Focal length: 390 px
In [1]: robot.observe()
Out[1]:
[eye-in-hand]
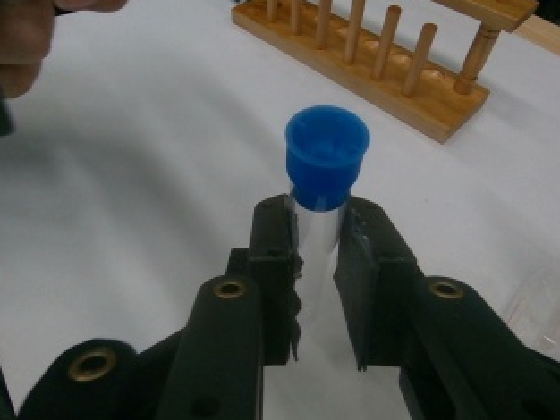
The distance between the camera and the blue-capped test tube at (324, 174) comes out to 68 millimeters.
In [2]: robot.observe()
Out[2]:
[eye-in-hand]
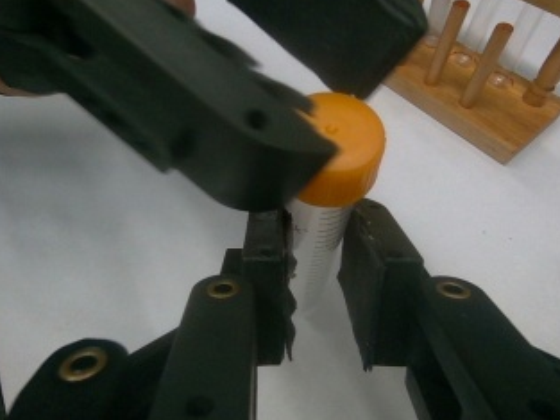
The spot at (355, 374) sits 184 millimeters from the camera.
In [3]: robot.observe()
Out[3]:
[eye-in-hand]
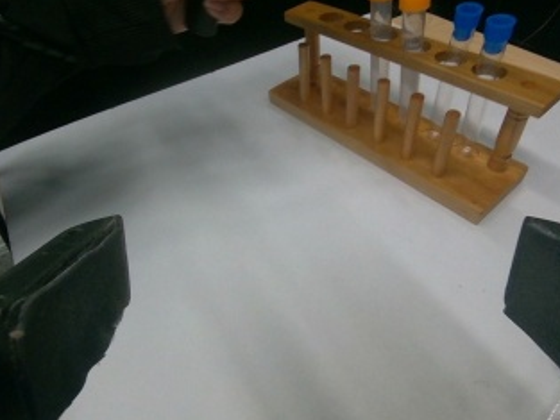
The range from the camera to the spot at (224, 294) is 266 millimeters.
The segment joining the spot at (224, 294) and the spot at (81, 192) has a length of 181 millimeters.
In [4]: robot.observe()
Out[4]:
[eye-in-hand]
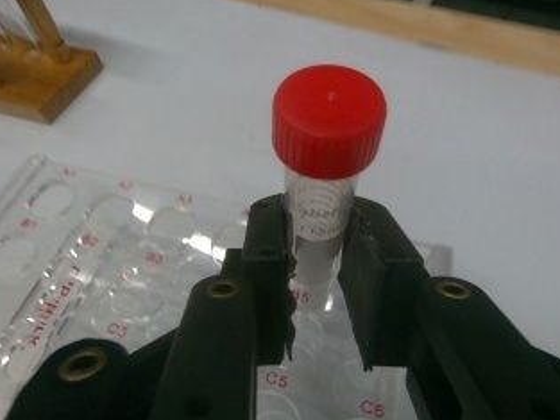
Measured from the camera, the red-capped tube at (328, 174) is 62 millimeters away.
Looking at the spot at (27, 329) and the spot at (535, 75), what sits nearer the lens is the spot at (27, 329).
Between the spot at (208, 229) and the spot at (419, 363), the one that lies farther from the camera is the spot at (208, 229).
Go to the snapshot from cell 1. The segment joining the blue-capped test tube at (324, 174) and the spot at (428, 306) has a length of 29 millimeters.
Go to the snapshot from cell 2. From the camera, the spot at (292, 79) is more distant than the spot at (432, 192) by 56 millimeters.
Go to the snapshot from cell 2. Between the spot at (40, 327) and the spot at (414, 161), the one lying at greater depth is the spot at (414, 161).
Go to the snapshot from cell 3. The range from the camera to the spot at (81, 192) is 350 millimeters.
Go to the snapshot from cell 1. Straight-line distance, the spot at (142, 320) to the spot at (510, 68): 374 millimeters.
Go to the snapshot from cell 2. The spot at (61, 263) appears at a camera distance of 215 millimeters.
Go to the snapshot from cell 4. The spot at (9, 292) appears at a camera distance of 120 millimeters.
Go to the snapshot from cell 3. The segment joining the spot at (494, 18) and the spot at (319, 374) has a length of 242 millimeters.
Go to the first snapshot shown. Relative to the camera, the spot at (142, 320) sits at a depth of 208 millimeters.
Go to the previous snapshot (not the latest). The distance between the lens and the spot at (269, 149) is 366 millimeters.
